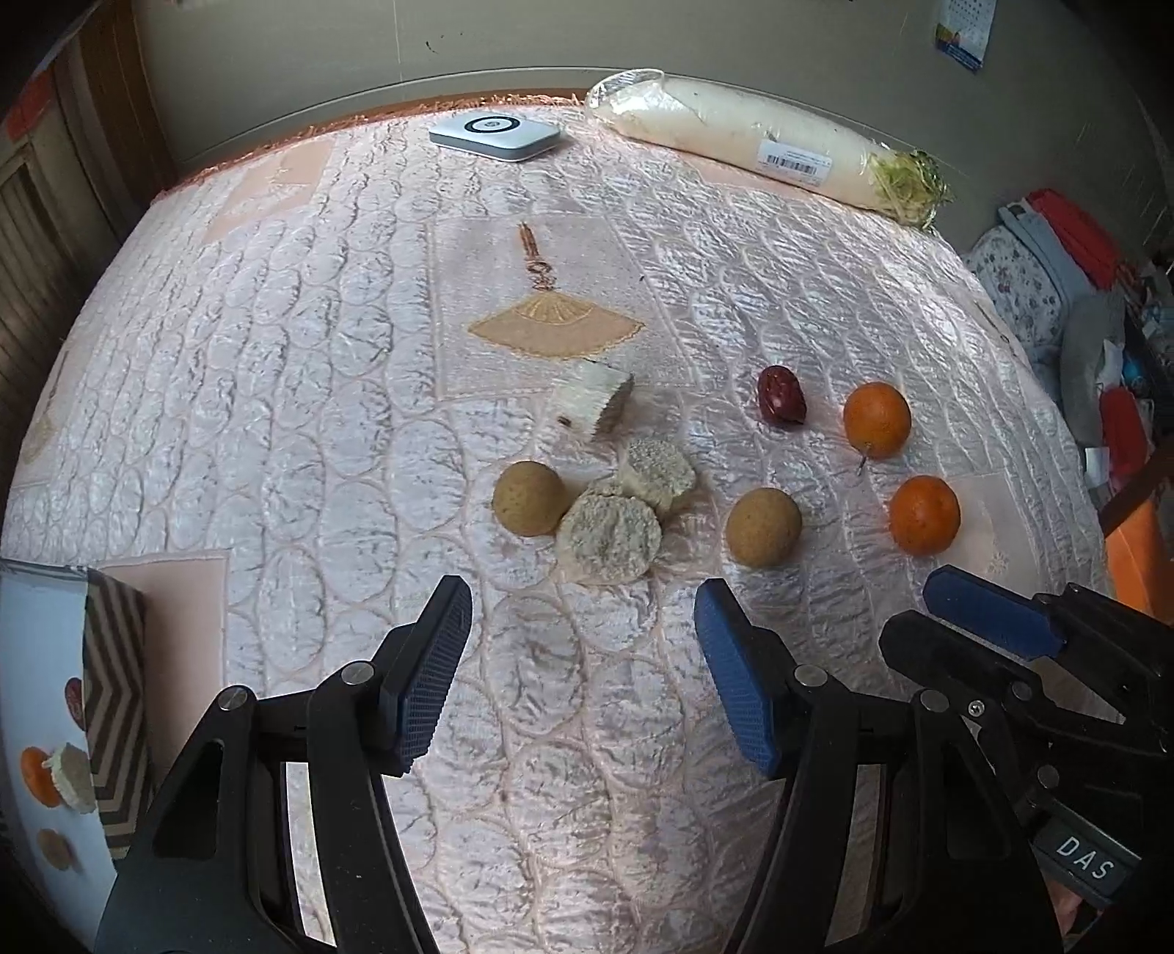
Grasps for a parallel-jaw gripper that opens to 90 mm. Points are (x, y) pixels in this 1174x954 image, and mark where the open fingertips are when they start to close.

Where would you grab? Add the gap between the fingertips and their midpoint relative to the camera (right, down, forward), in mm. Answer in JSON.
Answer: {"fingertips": [[906, 478], [925, 572]], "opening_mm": 45, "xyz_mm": [148, 19, 158]}

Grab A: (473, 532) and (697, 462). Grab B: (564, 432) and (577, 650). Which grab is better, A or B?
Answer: A

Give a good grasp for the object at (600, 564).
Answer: [[479, 546], [702, 475]]

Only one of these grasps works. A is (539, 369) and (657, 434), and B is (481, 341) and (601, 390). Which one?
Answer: A

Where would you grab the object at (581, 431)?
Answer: [[552, 382], [632, 434]]

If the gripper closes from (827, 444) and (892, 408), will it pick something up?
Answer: Yes

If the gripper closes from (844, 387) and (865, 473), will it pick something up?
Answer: Yes

